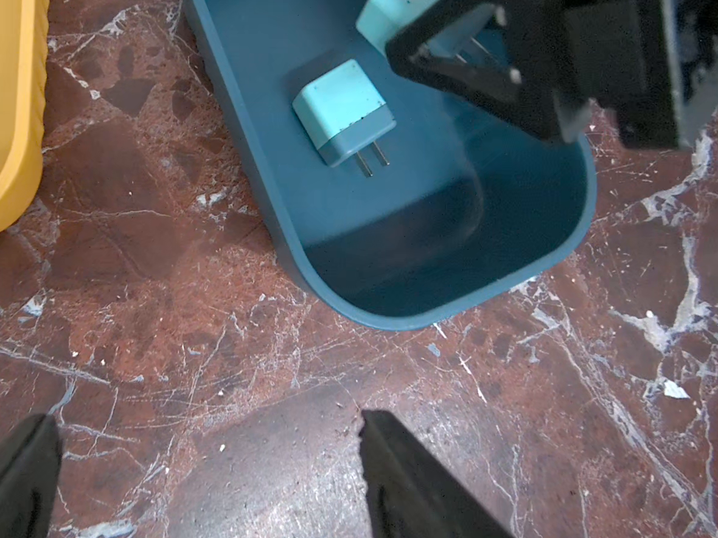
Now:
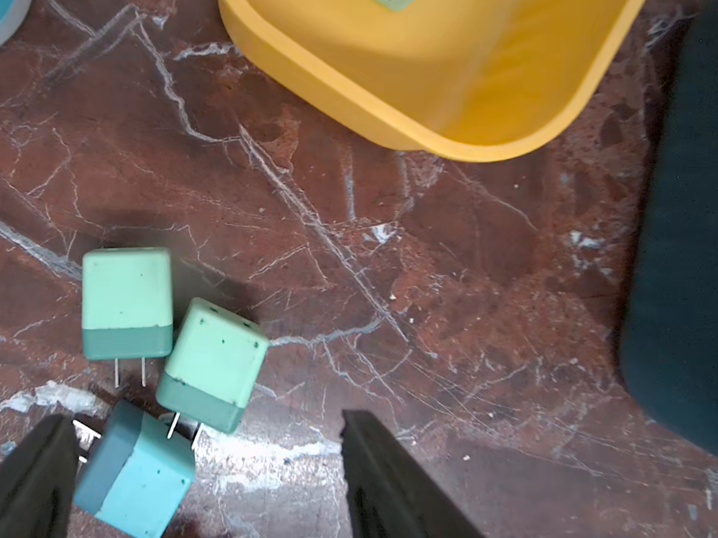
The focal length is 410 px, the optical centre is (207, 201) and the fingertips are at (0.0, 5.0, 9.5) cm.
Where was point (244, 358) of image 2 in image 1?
out of view
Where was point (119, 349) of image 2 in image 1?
out of view
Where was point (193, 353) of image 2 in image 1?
out of view
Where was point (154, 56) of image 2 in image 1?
out of view
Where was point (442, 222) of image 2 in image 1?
[83, 262]
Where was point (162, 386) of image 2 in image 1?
out of view
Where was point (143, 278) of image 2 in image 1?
out of view
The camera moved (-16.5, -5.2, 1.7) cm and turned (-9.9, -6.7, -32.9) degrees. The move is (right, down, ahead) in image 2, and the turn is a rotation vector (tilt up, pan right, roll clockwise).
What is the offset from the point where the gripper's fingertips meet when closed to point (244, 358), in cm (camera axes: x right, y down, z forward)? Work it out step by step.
In image 1: out of view, so can't triangulate
Depth ≈ 18.9 cm
Right of the camera ≈ 1.7 cm
Down from the camera ≈ 6.8 cm
Offset = (right, down, depth) - fingertips = (1.7, 6.8, 18.9) - (0.0, 5.0, 9.5) = (1.7, 1.8, 9.4) cm
Is that point where the fingertips would close? no
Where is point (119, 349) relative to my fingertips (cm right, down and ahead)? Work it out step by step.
In image 1: out of view, so can't triangulate
Depth ≈ 18.6 cm
Right of the camera ≈ -4.0 cm
Down from the camera ≈ 6.3 cm
Offset = (right, down, depth) - fingertips = (-4.0, 6.3, 18.6) - (0.0, 5.0, 9.5) = (-4.0, 1.3, 9.1) cm
Is that point where the fingertips would close? no
